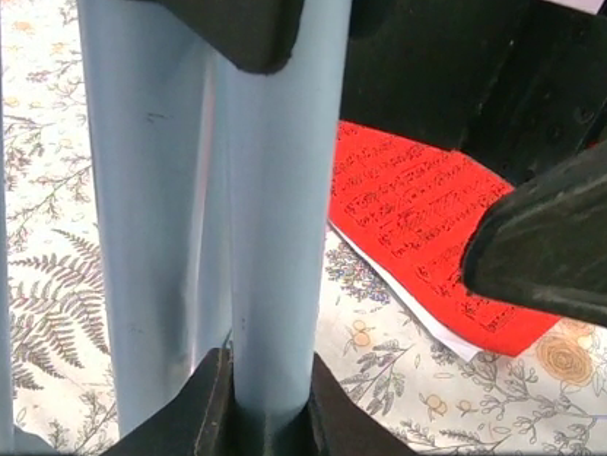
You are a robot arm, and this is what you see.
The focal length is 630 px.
The range from the camera to the spot at pixel [321, 351] is 16 inches.
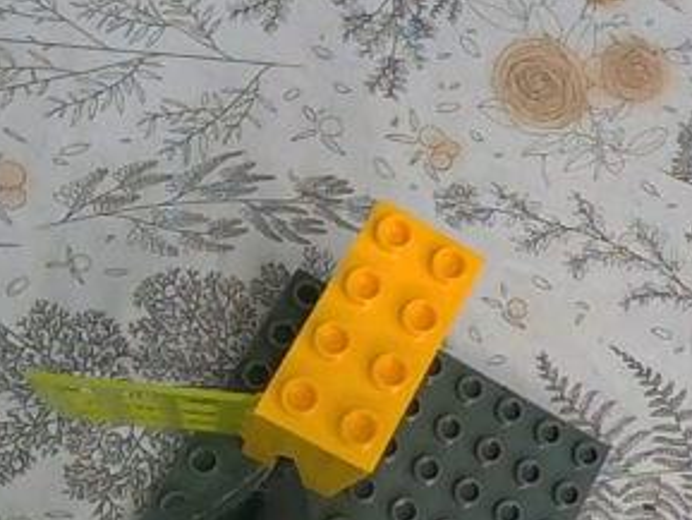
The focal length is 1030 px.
The range from the camera to the spot at pixel [197, 212] is 15 inches.
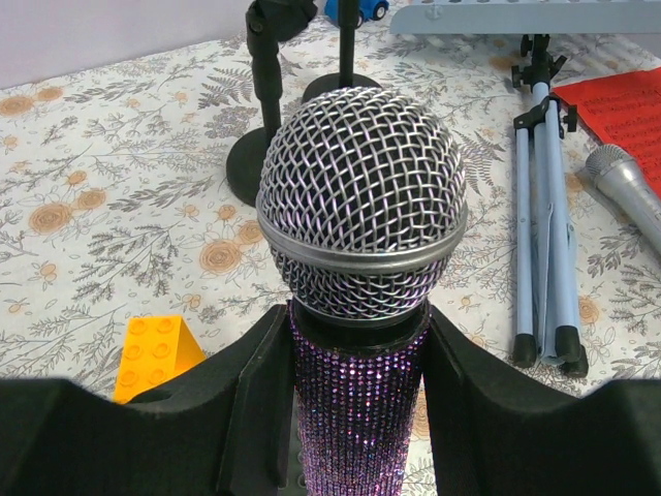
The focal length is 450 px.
The range from the camera to the spot at pixel [64, 37] is 23 inches.
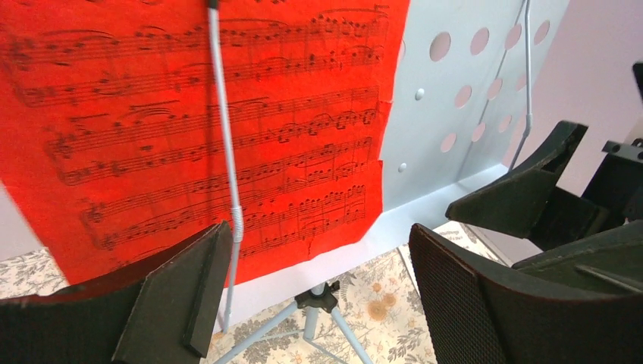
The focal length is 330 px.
The range from the camera to the spot at pixel [95, 268] is 7 inches.
